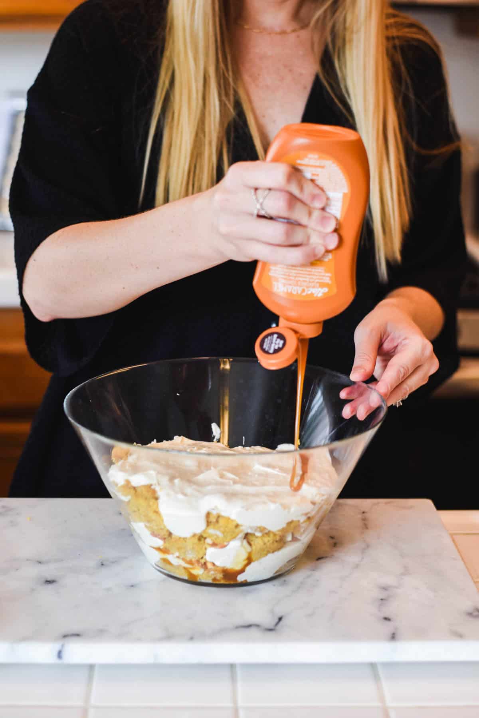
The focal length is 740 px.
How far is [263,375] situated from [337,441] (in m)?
0.19

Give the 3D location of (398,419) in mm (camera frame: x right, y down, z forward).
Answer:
(395, 149, 1846)

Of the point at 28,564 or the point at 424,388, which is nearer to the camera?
the point at 28,564

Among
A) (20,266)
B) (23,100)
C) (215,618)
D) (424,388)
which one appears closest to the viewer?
(215,618)

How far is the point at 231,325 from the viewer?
1128mm

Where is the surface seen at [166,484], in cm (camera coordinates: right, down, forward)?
(-7, 12, 69)

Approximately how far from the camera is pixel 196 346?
113cm

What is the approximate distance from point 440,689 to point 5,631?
0.38m

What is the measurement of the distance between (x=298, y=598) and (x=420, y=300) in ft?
1.95

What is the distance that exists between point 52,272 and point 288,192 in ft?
1.36

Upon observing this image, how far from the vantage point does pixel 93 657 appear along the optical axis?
0.63 m

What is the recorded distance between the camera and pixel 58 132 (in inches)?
40.4

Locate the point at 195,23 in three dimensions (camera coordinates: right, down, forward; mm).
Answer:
(-61, -469, 1040)

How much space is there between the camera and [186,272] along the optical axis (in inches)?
33.2

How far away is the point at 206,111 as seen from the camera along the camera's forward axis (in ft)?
3.52

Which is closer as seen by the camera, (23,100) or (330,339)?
(330,339)

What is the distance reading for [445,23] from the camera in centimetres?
227

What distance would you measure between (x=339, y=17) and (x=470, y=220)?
57.3 inches

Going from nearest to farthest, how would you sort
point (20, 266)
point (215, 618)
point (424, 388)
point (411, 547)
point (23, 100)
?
1. point (215, 618)
2. point (411, 547)
3. point (20, 266)
4. point (424, 388)
5. point (23, 100)

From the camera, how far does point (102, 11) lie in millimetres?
1089

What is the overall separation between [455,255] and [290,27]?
0.47 m

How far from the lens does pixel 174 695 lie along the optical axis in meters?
0.61

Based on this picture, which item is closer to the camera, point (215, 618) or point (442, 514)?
point (215, 618)
